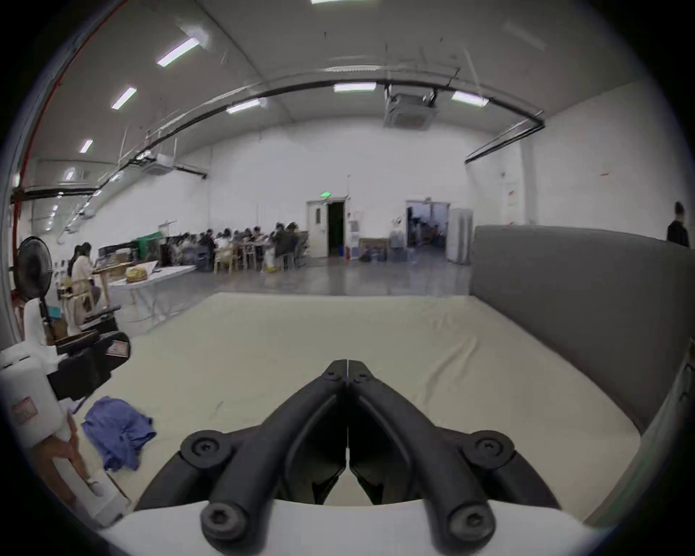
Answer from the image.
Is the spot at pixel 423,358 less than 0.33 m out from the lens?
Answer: No.
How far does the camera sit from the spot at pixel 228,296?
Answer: Approximately 1.37 m.
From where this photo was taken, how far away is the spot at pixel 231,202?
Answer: Maybe 7.10 m.
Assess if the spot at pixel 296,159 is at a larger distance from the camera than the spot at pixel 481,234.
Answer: Yes.
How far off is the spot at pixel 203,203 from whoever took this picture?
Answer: Looks like 7.11 m.
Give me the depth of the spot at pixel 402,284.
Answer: Estimated at 4.00 m.
